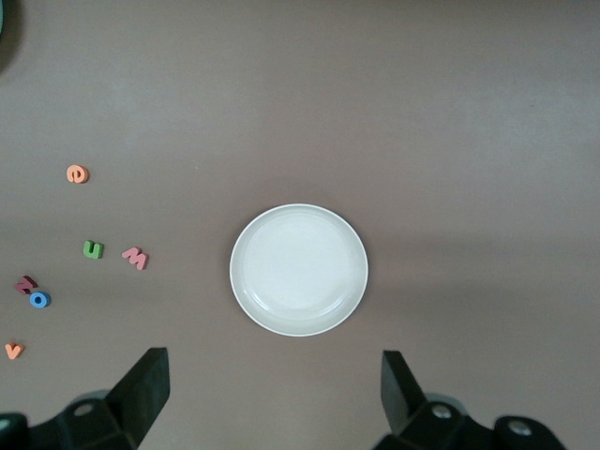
distance camera point (305, 54)
Answer in m. Roughly is fine. Answer: 0.49 m
How far is point (46, 67) from where the picture was taken? Answer in m. Roughly is fine. Answer: 0.49 m
distance from camera to point (90, 21)? Answer in m. Roughly is fine. Answer: 0.48 m
I'd like the distance from the camera to point (497, 194). Answer in m. Roughly is fine. Answer: 0.52 m
Estimate the camera's range to point (191, 292). Answer in m. Roughly is fine. Answer: 0.55 m
